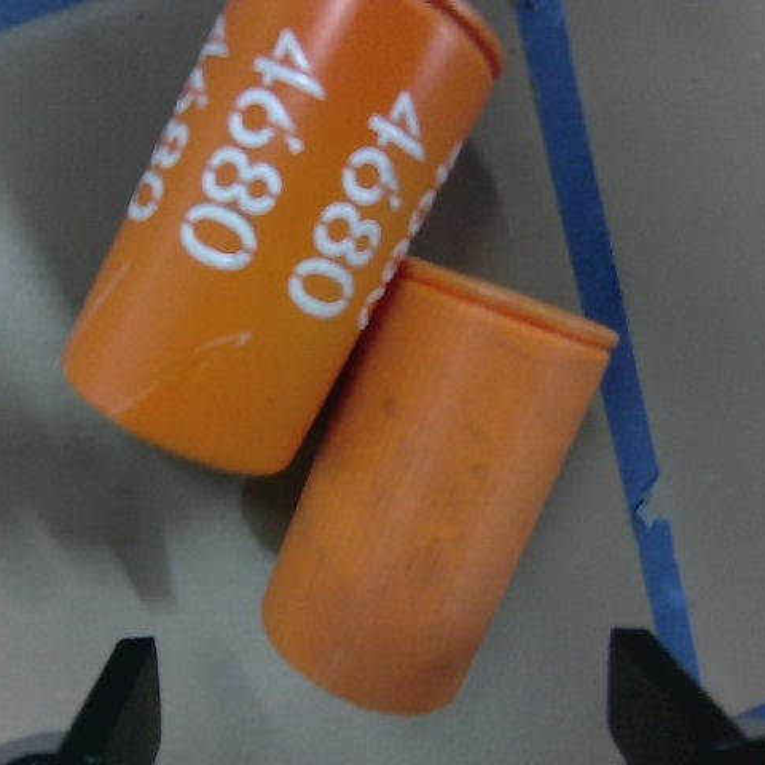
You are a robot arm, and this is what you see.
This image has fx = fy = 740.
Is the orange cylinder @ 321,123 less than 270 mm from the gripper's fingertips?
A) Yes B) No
A)
